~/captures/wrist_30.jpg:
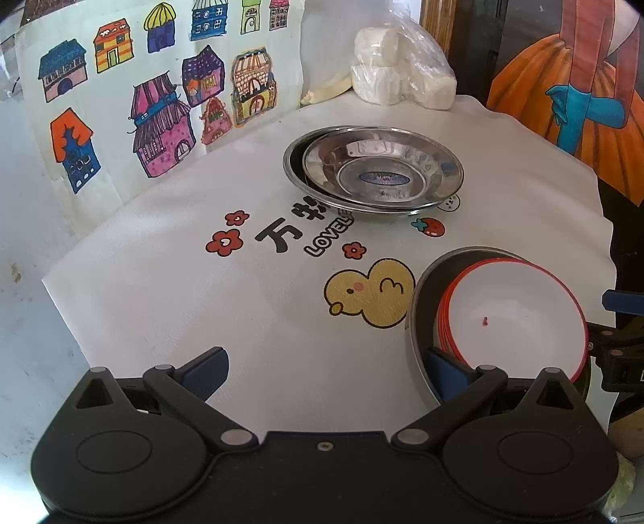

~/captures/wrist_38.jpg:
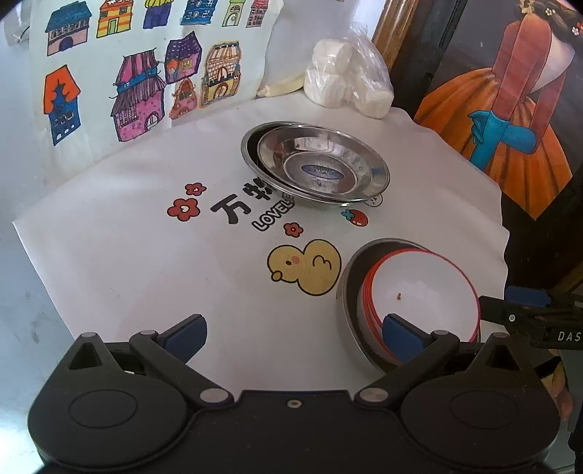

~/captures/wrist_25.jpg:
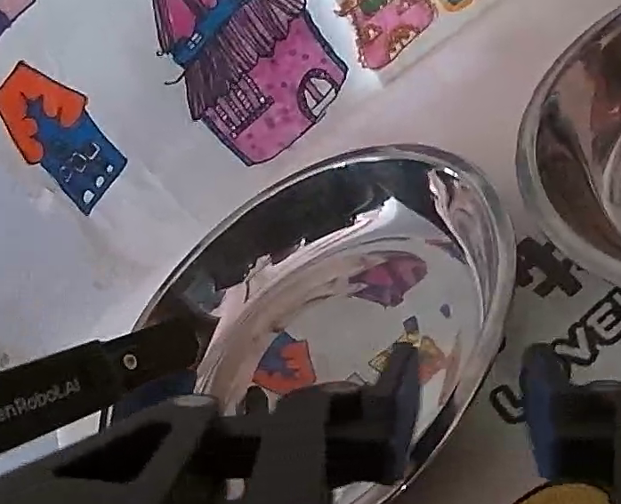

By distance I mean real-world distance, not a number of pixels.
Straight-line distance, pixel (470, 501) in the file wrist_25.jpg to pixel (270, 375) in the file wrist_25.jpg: 0.08 m.
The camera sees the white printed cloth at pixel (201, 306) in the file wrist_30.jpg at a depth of 0.20 m.
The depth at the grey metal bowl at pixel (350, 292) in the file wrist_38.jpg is 0.17 m.
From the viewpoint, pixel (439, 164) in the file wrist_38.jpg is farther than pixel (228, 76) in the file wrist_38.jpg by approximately 0.12 m.
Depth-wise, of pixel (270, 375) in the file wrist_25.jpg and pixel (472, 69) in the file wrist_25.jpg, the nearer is pixel (270, 375) in the file wrist_25.jpg.
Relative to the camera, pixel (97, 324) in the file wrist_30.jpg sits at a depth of 0.18 m.
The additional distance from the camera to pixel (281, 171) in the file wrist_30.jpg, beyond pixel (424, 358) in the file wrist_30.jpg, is 0.18 m.
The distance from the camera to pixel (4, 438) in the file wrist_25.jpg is 0.16 m.
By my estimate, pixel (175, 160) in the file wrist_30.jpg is 0.30 m from the camera.
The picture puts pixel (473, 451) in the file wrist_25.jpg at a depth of 0.18 m.
